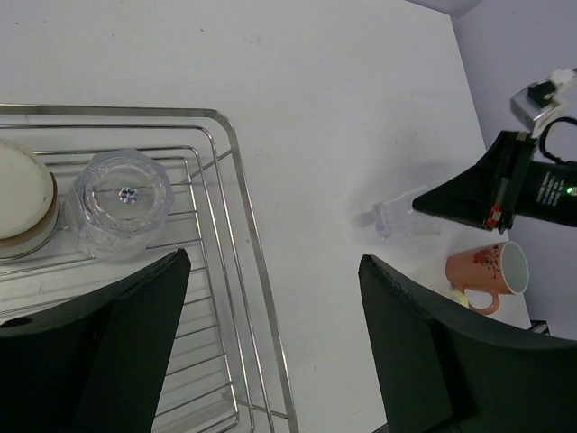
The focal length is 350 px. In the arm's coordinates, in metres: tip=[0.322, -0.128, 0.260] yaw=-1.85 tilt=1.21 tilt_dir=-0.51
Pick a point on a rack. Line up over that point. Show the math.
Rack: pixel (227, 383)
Where the gripper would land: (152, 290)
Gap right in the picture ≈ 0.088 m
Gap up in the picture ≈ -0.096 m
Picture right, in the arm's axes = (cos(yaw), sin(yaw)) = (cos(-1.85), sin(-1.85)) = (-0.276, -0.961)
Picture up, in the arm's axes = (-sin(yaw), cos(yaw)) = (0.961, -0.276)
Move = gap right * picture right + gap up * picture up = 0.088 * (-0.276, -0.961) + (-0.096) * (0.961, -0.276) = (-0.117, -0.058) m
Target = tip + move = (0.322, -0.128) + (-0.117, -0.058) = (0.205, -0.186) m
Distance to move = sqrt((-0.117)^2 + (-0.058)^2) = 0.131 m
Lined up before the move (within 0.02 m)? 0.131 >= 0.02, so no
